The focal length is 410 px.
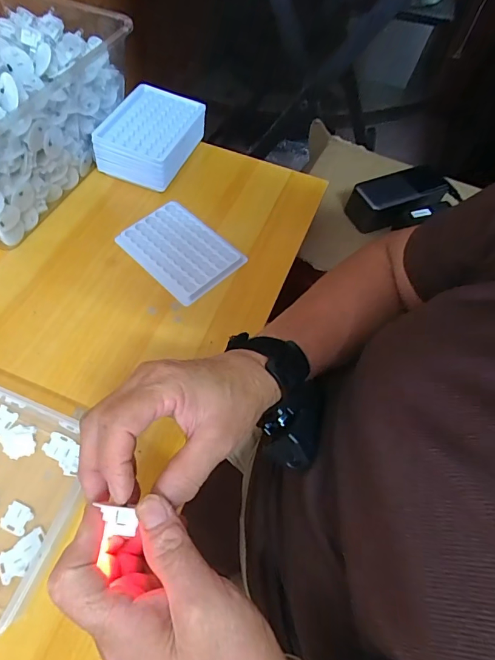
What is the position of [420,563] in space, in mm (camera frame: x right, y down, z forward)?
(79, 111, 215)

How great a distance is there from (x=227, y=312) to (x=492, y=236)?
24.7 centimetres

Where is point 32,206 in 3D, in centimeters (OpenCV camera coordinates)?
(-24.9, -14.3, 43.4)

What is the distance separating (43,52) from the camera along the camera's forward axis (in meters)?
0.372

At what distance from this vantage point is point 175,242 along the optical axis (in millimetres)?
464

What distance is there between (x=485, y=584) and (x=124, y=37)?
1.790 feet

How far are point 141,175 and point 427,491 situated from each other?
444mm

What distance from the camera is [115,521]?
219mm

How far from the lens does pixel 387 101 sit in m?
1.477

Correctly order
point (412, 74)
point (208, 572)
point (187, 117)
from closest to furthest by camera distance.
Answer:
point (208, 572) < point (187, 117) < point (412, 74)

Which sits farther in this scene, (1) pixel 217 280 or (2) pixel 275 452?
(1) pixel 217 280

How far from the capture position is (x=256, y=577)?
0.363m

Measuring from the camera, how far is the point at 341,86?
130.9 centimetres

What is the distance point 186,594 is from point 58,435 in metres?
0.210

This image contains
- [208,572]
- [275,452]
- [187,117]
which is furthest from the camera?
[187,117]

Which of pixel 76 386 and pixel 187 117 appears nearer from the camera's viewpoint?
pixel 76 386

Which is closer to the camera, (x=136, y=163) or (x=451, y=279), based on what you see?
(x=451, y=279)

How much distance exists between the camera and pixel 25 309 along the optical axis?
40.2 cm

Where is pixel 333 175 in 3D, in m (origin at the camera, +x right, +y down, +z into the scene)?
(0.140, -0.268, 0.717)

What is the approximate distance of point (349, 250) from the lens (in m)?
0.606

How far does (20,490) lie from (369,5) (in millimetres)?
1250

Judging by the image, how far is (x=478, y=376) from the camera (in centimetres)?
22.5
